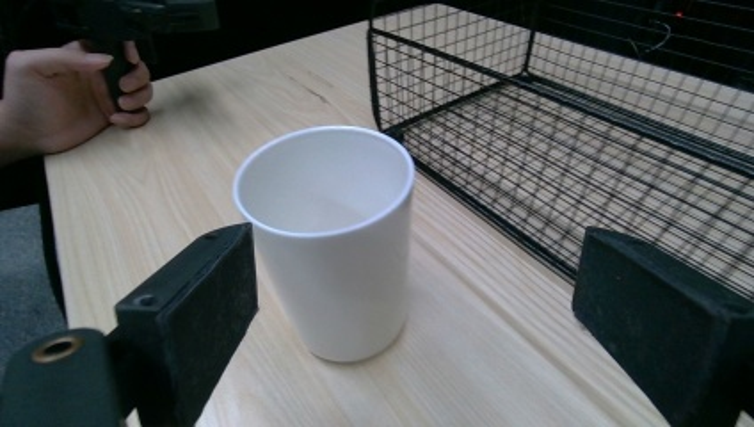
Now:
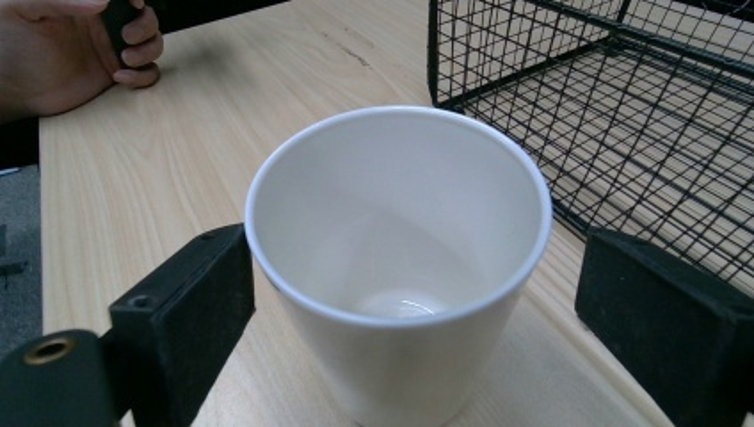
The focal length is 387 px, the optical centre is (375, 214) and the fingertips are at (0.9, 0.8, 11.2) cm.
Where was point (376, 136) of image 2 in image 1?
[318, 145]
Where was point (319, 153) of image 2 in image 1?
[280, 161]
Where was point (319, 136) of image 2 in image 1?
[279, 148]
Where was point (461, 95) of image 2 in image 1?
[400, 123]
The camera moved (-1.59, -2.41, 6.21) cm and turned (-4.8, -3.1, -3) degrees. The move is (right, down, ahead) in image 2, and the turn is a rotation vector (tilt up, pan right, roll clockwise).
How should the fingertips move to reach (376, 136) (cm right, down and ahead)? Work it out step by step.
In image 1: (318, 145)
Lens distortion: small
With the camera's turn undone = (318, 145) rotated by (4.8, 3.1, 3) degrees = (343, 109)
Shift in x = 343 - 376 = -33 px
Pixels from centre = 343 - 375 = -32 px
Depth = (focal length × move right - pixels from centre × move ahead) / shift = (387 × (-1.59) - (-32) × 6.21) / (-33) = (-615.33 - (-198.72)) / (-33) = -416.61 / (-33) = 12.6 cm
Right of the camera = (x - centre x) × depth / focal length = (376 - 375) × 12.6 / 387 = 0.0 cm
Down from the camera = (y - centre y) × depth / focal length = (136 - 214) × 12.6 / 387 = -2.5 cm
Offset = (right, down, depth) - fingertips = (0.0, -2.5, 12.6) - (0.9, 0.8, 11.2) = (-0.9, -3.3, 1.4) cm
Between the fingers? no
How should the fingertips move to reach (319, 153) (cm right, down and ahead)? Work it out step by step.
In image 1: (280, 161)
Lens distortion: small
With the camera's turn undone = (280, 161) rotated by (4.8, 3.1, 3) degrees = (304, 124)
Shift in y = 124 - 153 = -29 px
Pixels from centre = 124 - 214 = -90 px
Depth = (focal length × move down - pixels from centre × move ahead) / shift = (387 × (-2.41) - (-90) × 6.21) / (-29) = (-932.67 - (-558.9)) / (-29) = -373.77 / (-29) = 12.9 cm
Right of the camera = (x - centre x) × depth / focal length = (319 - 375) × 12.9 / 387 = -1.9 cm
Down from the camera = (y - centre y) × depth / focal length = (153 - 214) × 12.9 / 387 = -2.0 cm
Offset = (right, down, depth) - fingertips = (-1.9, -2.0, 12.9) - (0.9, 0.8, 11.2) = (-2.8, -2.8, 1.7) cm
Between the fingers? no
